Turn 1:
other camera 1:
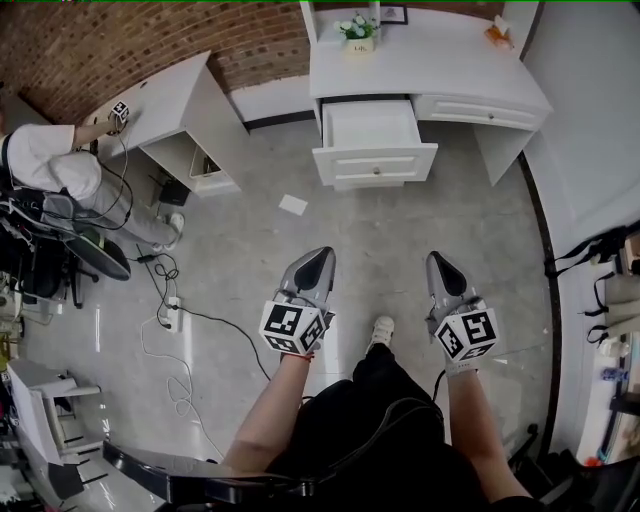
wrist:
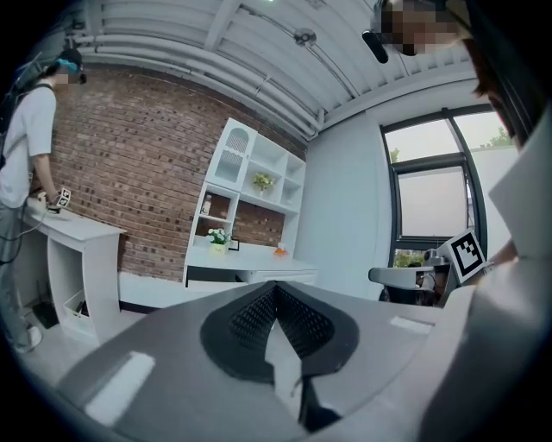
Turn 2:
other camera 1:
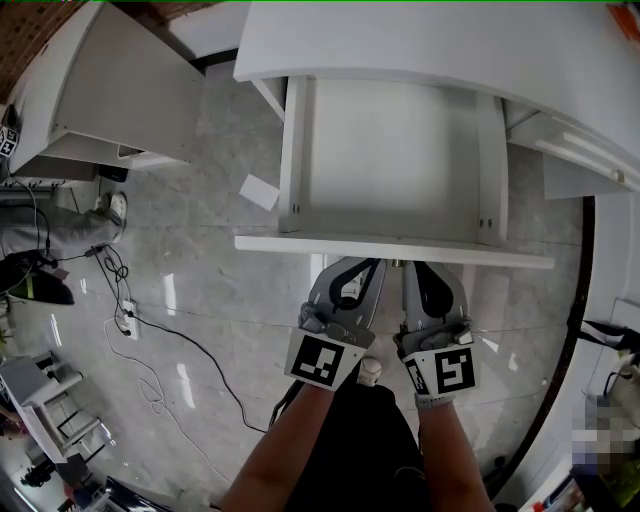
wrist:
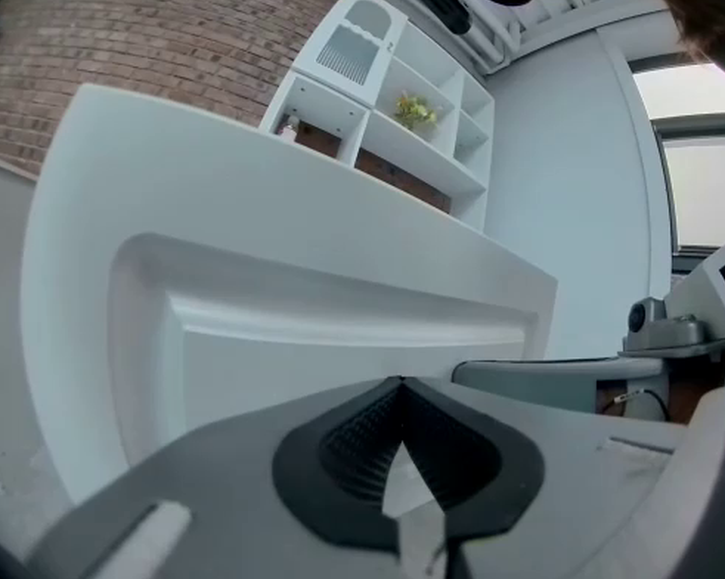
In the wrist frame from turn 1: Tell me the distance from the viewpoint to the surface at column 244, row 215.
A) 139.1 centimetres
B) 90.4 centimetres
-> A) 139.1 centimetres
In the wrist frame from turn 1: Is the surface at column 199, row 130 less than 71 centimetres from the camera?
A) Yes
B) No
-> B) No
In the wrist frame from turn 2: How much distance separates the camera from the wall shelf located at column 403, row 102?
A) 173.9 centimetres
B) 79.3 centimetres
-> B) 79.3 centimetres
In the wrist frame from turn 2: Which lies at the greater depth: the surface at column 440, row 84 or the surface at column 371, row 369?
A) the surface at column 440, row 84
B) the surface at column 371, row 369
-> A) the surface at column 440, row 84
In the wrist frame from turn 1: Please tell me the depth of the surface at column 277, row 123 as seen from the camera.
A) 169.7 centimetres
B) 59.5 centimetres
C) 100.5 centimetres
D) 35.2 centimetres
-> A) 169.7 centimetres
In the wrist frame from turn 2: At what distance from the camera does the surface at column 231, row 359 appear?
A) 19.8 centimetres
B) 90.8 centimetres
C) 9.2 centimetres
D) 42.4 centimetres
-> C) 9.2 centimetres
